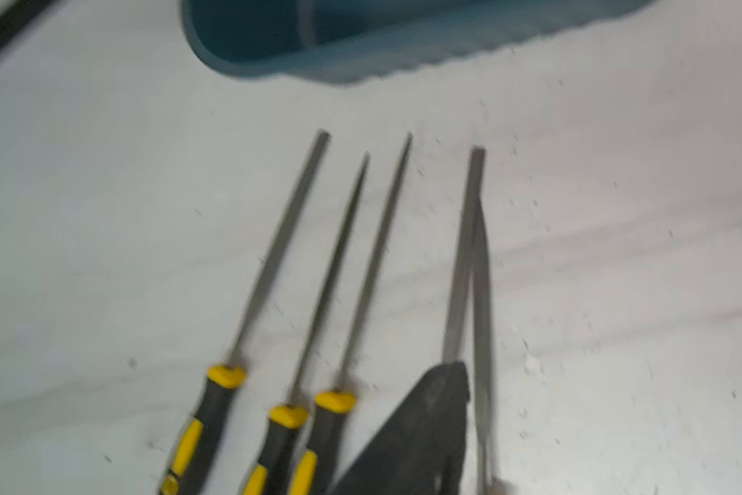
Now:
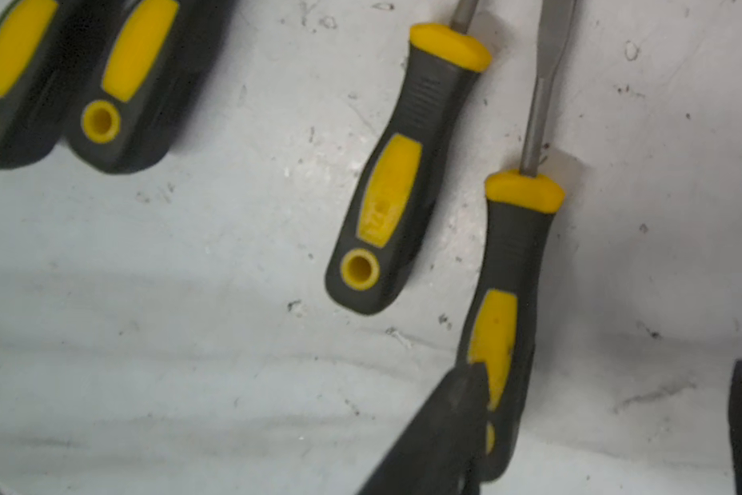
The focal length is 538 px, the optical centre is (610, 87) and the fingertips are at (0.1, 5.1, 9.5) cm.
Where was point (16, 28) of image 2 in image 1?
[250, 488]
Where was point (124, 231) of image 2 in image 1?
out of view
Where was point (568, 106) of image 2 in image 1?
[498, 451]
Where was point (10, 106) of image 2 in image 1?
out of view
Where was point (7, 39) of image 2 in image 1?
out of view
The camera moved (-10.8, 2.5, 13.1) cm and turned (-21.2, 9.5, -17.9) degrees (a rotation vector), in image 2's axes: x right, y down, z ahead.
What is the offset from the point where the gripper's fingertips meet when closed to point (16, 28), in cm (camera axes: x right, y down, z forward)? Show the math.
Match in image 1: (250, 488)
Lens distortion: small, but non-square pixels can throw off triangulation
Estimated depth ≈ 11.2 cm
Right of the camera = (x − centre x) × depth / focal length = (16 − 610) × 11.2 / 538 = -12.4 cm
Down from the camera = (y − centre y) × depth / focal length = (28 − 87) × 11.2 / 538 = -1.2 cm
Offset = (right, down, depth) − fingertips = (-12.4, -1.2, 11.2) − (0.1, 5.1, 9.5) = (-12.5, -6.3, 1.7) cm
Between the fingers? no
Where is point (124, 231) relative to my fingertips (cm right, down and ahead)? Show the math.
Match in image 1: out of view, so can't triangulate
Estimated depth ≈ 13.0 cm
Right of the camera ≈ -11.8 cm
Down from the camera ≈ 3.3 cm
Offset = (right, down, depth) − fingertips = (-11.8, 3.3, 13.0) − (0.1, 5.1, 9.5) = (-11.9, -1.8, 3.5) cm
Between the fingers? no
